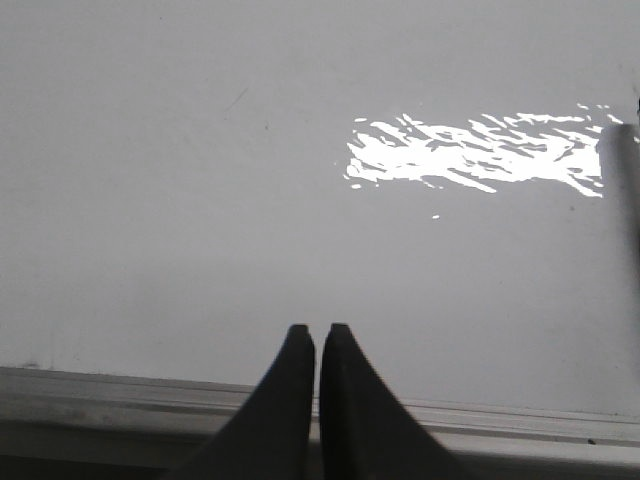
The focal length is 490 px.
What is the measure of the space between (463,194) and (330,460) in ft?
0.495

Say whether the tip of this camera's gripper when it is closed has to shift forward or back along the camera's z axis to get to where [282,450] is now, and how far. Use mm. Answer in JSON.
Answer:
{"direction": "back", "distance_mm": 49}

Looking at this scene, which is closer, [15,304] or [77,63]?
[15,304]

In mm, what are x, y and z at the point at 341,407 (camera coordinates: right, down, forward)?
(3, 30, 80)

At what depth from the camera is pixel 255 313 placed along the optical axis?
0.661 feet

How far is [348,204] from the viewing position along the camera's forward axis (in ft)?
0.708

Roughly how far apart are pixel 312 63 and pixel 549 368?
168 millimetres

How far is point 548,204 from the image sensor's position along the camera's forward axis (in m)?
0.217

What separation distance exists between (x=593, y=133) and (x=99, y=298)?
227 mm

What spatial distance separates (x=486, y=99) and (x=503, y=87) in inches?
0.42

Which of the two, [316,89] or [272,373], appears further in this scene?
[316,89]

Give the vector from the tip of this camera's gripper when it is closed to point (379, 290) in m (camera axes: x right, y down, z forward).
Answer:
(0.025, -0.004, 0.089)

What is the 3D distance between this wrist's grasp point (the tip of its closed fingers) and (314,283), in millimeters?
89

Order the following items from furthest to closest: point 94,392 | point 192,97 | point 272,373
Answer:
point 192,97 → point 94,392 → point 272,373

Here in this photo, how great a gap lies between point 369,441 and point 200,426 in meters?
0.134

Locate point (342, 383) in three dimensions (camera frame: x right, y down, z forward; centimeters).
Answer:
(0.4, 2.8, 8.6)

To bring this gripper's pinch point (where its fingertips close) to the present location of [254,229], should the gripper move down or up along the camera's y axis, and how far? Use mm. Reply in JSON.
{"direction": "up", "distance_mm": 29}

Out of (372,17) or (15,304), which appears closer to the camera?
(15,304)

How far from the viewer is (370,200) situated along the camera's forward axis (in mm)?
217

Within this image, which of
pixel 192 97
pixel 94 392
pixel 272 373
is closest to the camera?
pixel 272 373

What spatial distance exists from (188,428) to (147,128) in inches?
5.07

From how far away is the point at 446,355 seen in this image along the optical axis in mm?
198

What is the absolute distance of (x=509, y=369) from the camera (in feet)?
0.646

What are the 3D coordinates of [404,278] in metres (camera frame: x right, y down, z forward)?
(0.035, 0.025, 0.207)

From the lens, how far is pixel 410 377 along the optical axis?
0.195 m

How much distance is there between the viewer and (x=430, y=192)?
21.8 cm

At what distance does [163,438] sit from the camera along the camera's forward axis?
18.3 centimetres
